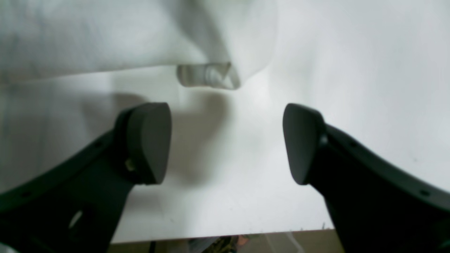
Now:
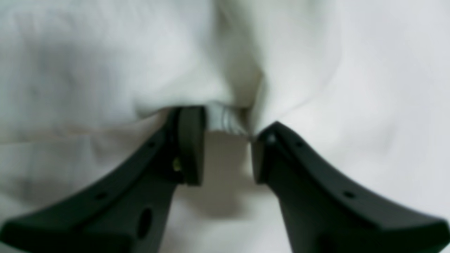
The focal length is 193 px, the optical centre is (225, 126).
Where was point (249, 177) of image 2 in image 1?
[210, 123]
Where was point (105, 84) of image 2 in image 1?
[89, 35]
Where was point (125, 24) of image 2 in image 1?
out of view
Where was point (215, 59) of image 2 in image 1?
[183, 22]
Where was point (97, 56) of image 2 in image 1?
[81, 11]
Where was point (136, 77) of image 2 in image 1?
[116, 31]
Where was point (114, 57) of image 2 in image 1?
[96, 13]
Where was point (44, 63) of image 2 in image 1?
[28, 13]
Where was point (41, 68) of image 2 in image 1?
[26, 17]
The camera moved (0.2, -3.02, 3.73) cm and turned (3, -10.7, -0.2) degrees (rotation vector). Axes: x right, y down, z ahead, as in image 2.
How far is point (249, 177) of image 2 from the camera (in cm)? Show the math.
In image 1: (210, 123)
Lens distortion: small
With the camera's turn undone = (210, 123) rotated by (-3, 10.7, 0.2) degrees = (246, 133)
Shift in y = 133 - 177 = -44 px
Pixels from centre = 133 - 126 = 7 px
Depth = (focal length × move down - pixels from centre × move ahead) / shift = (193 × (-3.02) - 7 × 3.73) / (-44) = (-582.86 - 26.11) / (-44) = -608.97 / (-44) = 13.8 cm
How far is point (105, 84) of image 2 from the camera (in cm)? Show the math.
In image 1: (89, 35)
Lens distortion: small
With the camera's turn undone = (89, 35) rotated by (-3, 10.7, 0.2) degrees = (140, 55)
Shift in x = 140 - 105 = 35 px
Pixels from centre = 140 - 225 = -85 px
Depth = (focal length × move right - pixels from centre × move ahead) / shift = (193 × 0.2 - (-85) × 3.73) / 35 = (38.6 - (-317.05)) / 35 = 355.65 / 35 = 10.2 cm
